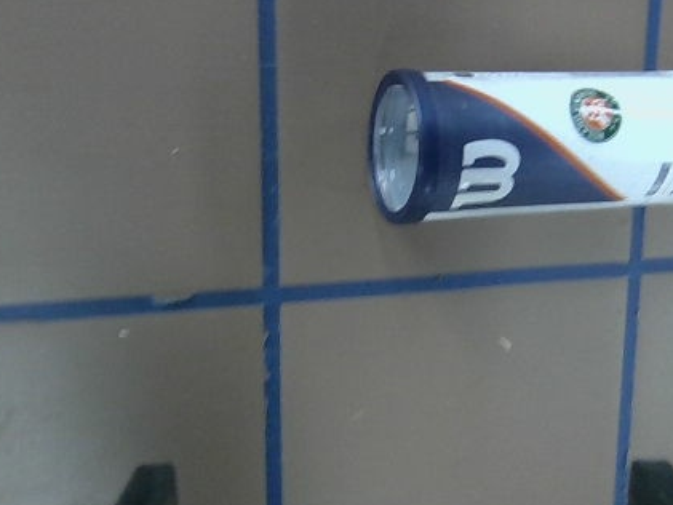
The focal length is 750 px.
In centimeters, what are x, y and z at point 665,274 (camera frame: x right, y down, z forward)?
(22.0, 1.4, 49.6)

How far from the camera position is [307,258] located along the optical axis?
0.424 meters

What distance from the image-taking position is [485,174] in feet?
1.204

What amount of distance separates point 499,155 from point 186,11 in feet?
0.576

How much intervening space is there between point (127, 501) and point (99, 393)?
288mm

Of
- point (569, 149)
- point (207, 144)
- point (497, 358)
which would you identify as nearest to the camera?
point (569, 149)

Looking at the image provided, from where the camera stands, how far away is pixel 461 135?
0.359m

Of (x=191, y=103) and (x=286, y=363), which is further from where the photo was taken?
(x=286, y=363)

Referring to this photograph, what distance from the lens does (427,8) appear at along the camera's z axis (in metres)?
0.429

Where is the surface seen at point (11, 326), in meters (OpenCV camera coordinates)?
(-0.166, 0.038, 0.384)

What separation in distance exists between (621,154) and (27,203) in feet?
0.994

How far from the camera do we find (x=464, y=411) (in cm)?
46.4

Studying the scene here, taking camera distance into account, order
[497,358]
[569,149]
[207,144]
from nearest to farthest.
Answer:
1. [569,149]
2. [207,144]
3. [497,358]

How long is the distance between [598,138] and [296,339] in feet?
0.640

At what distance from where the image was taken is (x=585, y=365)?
1.594ft

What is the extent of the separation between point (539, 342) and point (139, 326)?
0.247 m

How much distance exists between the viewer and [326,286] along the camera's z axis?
430mm

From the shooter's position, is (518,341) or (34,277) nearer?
(34,277)

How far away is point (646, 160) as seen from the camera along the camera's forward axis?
0.394 m

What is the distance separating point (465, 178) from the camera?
364mm

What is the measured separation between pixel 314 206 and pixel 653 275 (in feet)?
0.778

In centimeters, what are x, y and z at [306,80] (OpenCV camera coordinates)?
(-1.6, -9.3, 41.4)

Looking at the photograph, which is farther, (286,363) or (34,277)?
(286,363)
